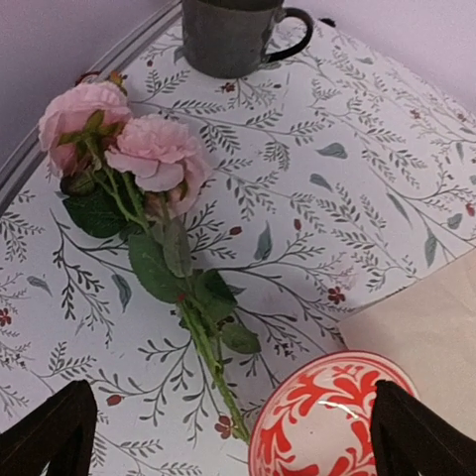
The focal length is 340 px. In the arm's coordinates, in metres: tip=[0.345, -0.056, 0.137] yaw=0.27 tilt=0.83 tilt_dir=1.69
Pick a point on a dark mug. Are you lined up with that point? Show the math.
Dark mug: at (226, 32)
Where the gripper would land if lowered vertically: (200, 380)
Error right in the picture ≈ 0.005 m
Error up in the picture ≈ 0.262 m
Picture right, in the arm's axes = (cos(yaw), sin(yaw)) = (cos(0.27), sin(0.27)) = (0.964, 0.267)
Picture up, in the arm's axes = (-sin(yaw), cos(yaw)) = (-0.267, 0.964)
Move = error right · picture right + error up · picture up = 0.005 · (0.964, 0.267) + 0.262 · (-0.267, 0.964) = (-0.065, 0.254) m
New position = tip + move = (0.345, -0.056) + (-0.065, 0.254) = (0.280, 0.198) m
Distance to move = √((-0.065)² + 0.254²) = 0.262 m
Lined up (within 0.02 m)? 0.262 ≥ 0.02, so no
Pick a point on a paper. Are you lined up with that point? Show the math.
Paper: at (455, 329)
Where the gripper would land if lowered vertically: (200, 380)
Error right in the picture ≈ 0.225 m
Error up in the picture ≈ 0.026 m
Picture right, in the arm's axes = (cos(yaw), sin(yaw)) = (cos(0.27), sin(0.27)) = (0.964, 0.267)
Picture up, in the arm's axes = (-sin(yaw), cos(yaw)) = (-0.267, 0.964)
Move = error right · picture right + error up · picture up = 0.225 · (0.964, 0.267) + 0.026 · (-0.267, 0.964) = (0.210, 0.085) m
New position = tip + move = (0.345, -0.056) + (0.210, 0.085) = (0.555, 0.029) m
Distance to move = √(0.210² + 0.085²) = 0.227 m
Lined up (within 0.02 m)? 0.227 ≥ 0.02, so no
